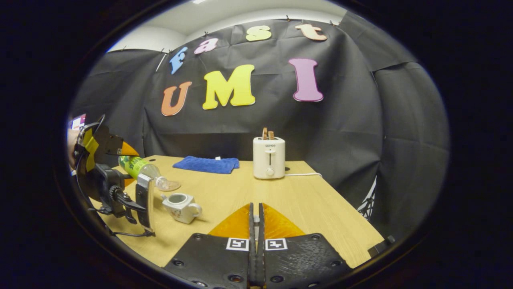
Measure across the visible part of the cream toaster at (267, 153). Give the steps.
Physical span ≈ 12.7 cm
Opposite edges: (252, 153), (285, 153)
Apparent span = 285 - 252 = 33 px
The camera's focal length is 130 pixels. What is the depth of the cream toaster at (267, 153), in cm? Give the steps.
Distance = focal length · physical span / apparent span = 130 · 12.7 / 33 = 50.0 cm
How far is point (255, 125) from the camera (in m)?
0.736
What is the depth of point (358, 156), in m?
0.585
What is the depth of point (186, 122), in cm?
85.6
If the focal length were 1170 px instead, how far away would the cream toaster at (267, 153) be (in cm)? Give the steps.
Distance = focal length · physical span / apparent span = 1170 · 12.7 / 33 = 450.3 cm
